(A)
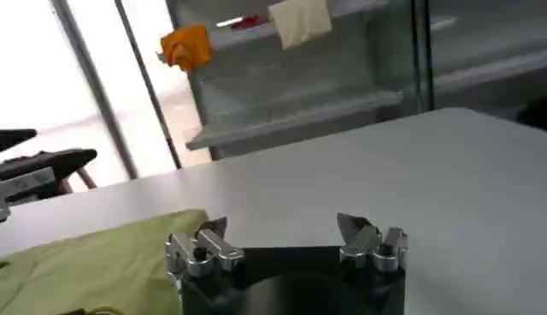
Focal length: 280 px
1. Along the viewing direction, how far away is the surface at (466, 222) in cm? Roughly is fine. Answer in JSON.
{"result_cm": 27}
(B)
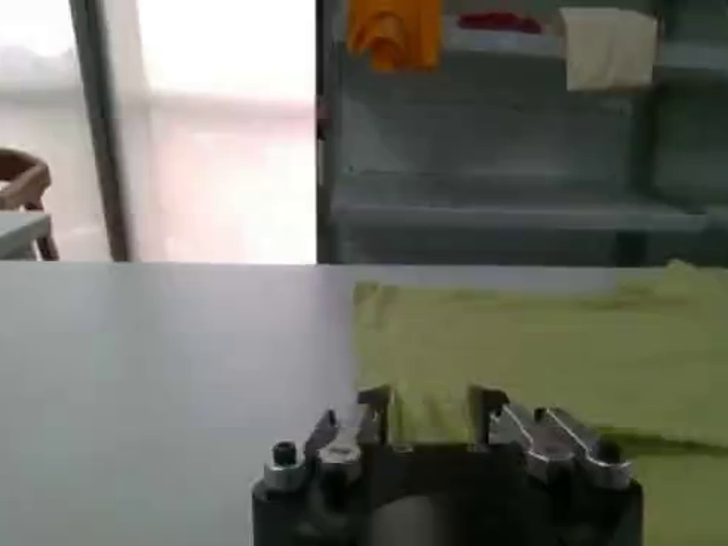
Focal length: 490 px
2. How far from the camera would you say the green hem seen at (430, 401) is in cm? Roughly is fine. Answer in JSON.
{"result_cm": 30}
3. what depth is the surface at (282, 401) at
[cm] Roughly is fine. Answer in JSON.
{"result_cm": 30}
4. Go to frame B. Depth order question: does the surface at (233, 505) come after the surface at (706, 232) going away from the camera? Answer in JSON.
{"result": false}
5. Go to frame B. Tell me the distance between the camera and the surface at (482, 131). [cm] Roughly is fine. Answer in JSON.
{"result_cm": 139}
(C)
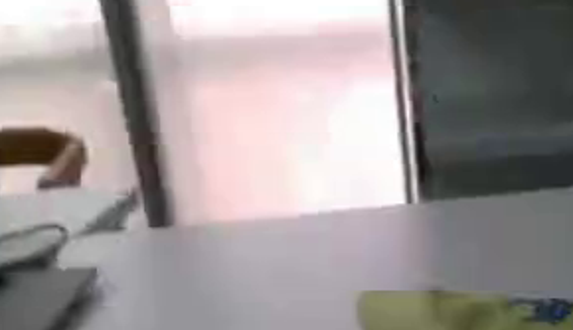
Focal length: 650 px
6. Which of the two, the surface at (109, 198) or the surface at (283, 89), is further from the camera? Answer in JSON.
{"result": "surface at (283, 89)"}
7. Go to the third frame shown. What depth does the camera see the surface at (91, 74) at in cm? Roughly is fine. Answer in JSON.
{"result_cm": 187}
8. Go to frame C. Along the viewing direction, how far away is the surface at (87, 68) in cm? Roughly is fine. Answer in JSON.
{"result_cm": 187}
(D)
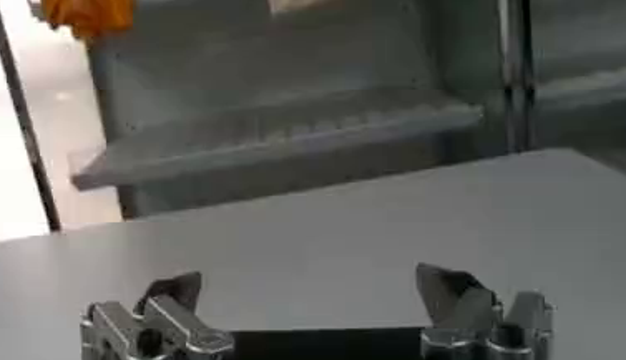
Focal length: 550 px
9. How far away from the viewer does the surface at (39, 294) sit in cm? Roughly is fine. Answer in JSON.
{"result_cm": 49}
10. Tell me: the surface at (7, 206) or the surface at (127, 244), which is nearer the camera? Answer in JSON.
{"result": "surface at (127, 244)"}
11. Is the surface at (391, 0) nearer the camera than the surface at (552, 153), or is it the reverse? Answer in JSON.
{"result": "surface at (552, 153)"}
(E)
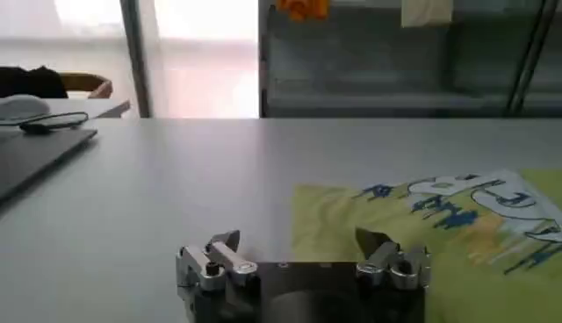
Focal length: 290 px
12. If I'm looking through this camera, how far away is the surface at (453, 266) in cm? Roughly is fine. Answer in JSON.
{"result_cm": 21}
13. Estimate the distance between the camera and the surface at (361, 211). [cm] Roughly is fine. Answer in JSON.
{"result_cm": 28}
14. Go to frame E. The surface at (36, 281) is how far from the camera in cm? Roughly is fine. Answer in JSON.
{"result_cm": 20}
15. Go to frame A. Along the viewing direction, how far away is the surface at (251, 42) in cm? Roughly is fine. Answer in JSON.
{"result_cm": 140}
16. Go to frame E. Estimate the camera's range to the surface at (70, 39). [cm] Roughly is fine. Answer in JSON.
{"result_cm": 158}
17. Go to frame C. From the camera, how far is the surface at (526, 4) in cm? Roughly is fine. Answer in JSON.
{"result_cm": 141}
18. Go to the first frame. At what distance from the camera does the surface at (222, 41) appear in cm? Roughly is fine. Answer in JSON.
{"result_cm": 109}
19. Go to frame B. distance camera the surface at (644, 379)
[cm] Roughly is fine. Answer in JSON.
{"result_cm": 33}
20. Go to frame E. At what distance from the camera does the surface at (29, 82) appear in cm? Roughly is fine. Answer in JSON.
{"result_cm": 136}
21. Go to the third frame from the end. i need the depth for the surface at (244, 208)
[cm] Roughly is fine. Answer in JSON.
{"result_cm": 186}
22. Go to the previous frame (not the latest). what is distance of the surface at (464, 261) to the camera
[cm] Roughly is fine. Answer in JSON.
{"result_cm": 44}
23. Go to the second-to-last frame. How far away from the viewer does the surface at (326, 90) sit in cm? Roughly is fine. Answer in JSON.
{"result_cm": 154}
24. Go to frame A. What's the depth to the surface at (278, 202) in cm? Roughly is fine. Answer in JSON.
{"result_cm": 39}
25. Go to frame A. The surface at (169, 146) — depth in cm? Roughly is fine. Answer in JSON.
{"result_cm": 111}
